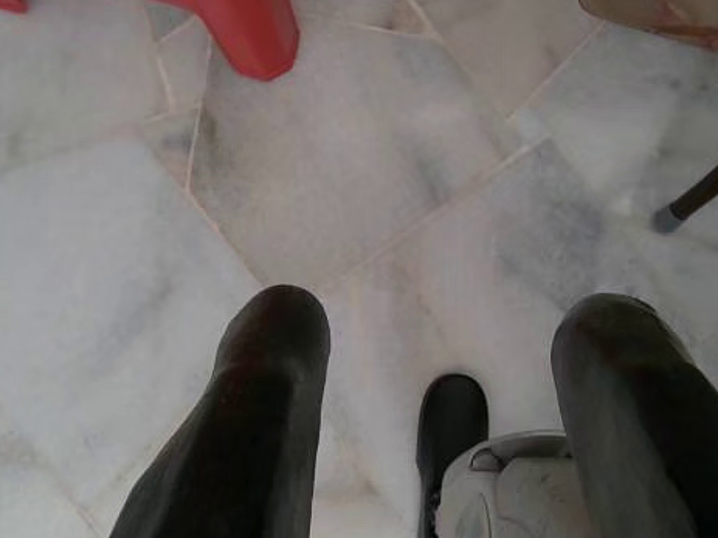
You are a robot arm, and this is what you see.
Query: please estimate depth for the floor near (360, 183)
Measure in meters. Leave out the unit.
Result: 0.680
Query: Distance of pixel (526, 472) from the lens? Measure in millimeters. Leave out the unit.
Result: 254
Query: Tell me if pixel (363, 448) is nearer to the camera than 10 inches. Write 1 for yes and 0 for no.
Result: 0
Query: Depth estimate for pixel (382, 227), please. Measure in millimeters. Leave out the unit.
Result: 673
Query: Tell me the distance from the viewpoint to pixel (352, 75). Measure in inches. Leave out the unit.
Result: 27.4
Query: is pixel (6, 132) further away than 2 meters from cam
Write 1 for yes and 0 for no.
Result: 0
